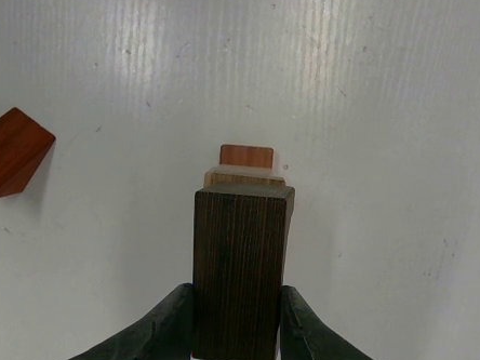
**If a portrait-mode effect kept the foreground crisp and blurred the background, which of the dark brown cuboid or the reddish block located at column 245, row 157 would end up sharper?**
the dark brown cuboid

**If a depth cutoff kept only the closer of the reddish block located at column 245, row 157 and the dark brown cuboid, would the reddish block located at column 245, row 157 be cut out?**
yes

